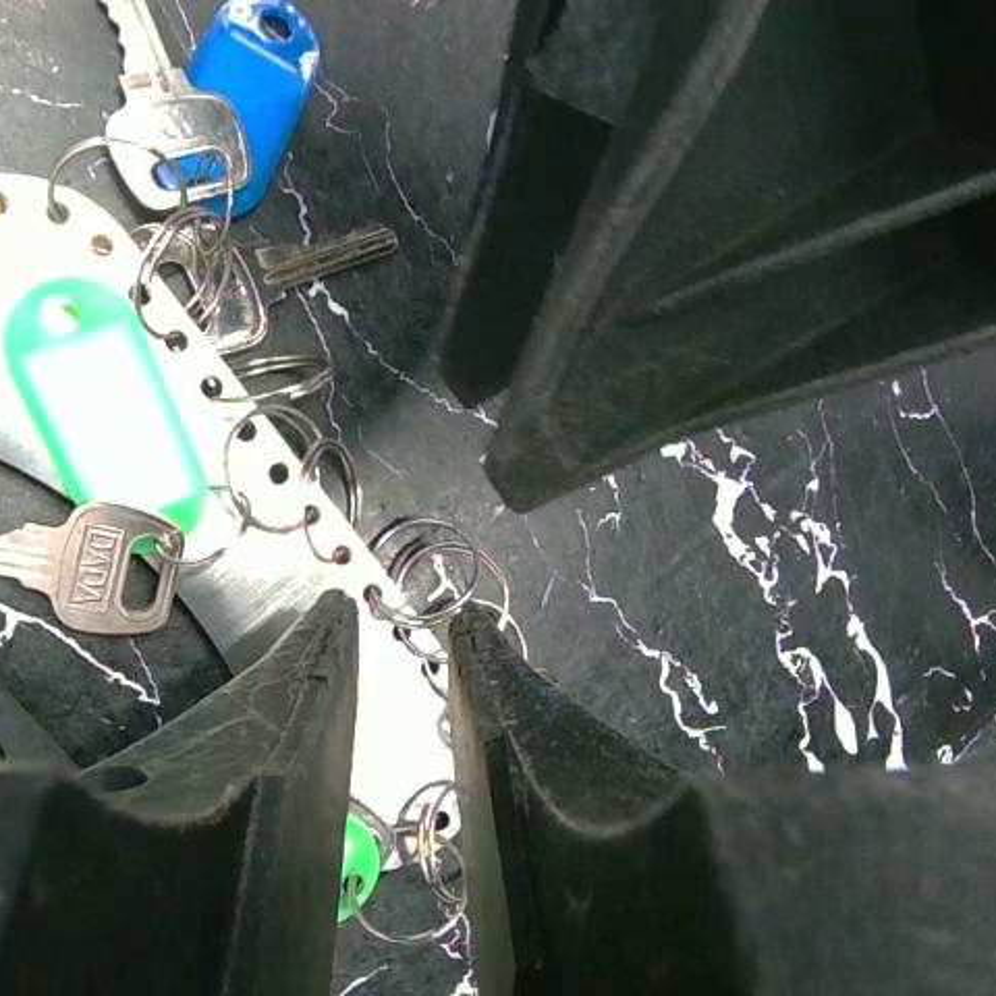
For someone facing the camera, would it be right to tell them the blue-tagged key located at (256, 63) is on their left compared to the green tag located at (84, 368)?
Yes.
To push the plain silver key located at (65, 561) closer to the blue-tagged key located at (256, 63), which way in the camera image should the gripper shove it, right or left?
Right.
Taking image rows numbered from the top, is the row of the green tag located at (84, 368) minus the row of the blue-tagged key located at (256, 63) positive or negative?
Positive.
If the right side of the image is trimmed away right up to the gripper, is the green tag located at (84, 368) removed?
No.
